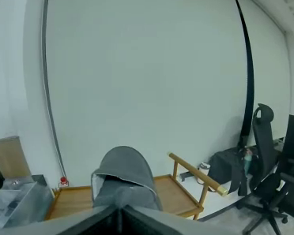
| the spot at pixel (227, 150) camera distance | 39.4 inches |
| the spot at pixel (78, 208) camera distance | 13.9 inches |
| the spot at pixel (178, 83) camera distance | 32.8 inches |
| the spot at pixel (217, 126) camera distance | 40.4 inches |
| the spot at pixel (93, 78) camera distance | 25.1 inches |
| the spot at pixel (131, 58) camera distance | 27.9 inches |
